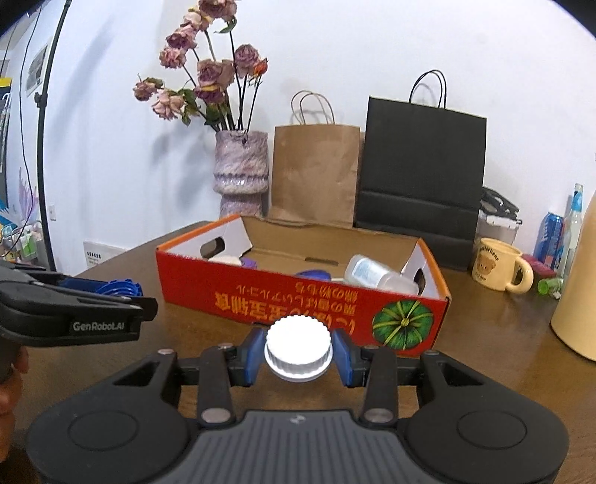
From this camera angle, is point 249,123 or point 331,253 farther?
point 249,123

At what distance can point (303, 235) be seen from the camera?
490 millimetres

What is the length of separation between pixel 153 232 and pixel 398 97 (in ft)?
2.84

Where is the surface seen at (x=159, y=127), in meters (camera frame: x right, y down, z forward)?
(-0.453, -0.456, 0.727)

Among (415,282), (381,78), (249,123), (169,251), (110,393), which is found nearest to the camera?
(110,393)

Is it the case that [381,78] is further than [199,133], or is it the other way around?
[199,133]

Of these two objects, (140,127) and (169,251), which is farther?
(140,127)

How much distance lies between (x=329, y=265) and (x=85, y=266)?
1.27 metres

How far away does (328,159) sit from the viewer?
57.5 cm

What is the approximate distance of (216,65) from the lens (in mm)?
416

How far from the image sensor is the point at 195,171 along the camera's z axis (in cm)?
74.9

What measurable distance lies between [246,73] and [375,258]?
44.1 centimetres

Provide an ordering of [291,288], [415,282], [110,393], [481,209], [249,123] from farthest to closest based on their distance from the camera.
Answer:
[249,123] > [481,209] > [415,282] > [291,288] > [110,393]

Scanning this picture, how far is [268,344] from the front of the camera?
137mm

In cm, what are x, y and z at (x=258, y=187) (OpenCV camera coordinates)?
(-9.4, -18.8, 61.2)

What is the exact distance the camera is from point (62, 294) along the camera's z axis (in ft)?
0.32

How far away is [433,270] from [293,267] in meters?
0.23

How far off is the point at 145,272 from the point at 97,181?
32.78 inches

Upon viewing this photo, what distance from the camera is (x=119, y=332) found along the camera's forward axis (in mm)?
118

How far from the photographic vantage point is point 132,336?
12.7 cm

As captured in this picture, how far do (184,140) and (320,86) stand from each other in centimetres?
43.2

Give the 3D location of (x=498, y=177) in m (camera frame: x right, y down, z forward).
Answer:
(0.489, -0.224, 0.524)

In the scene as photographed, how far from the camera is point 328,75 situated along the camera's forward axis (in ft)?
1.82
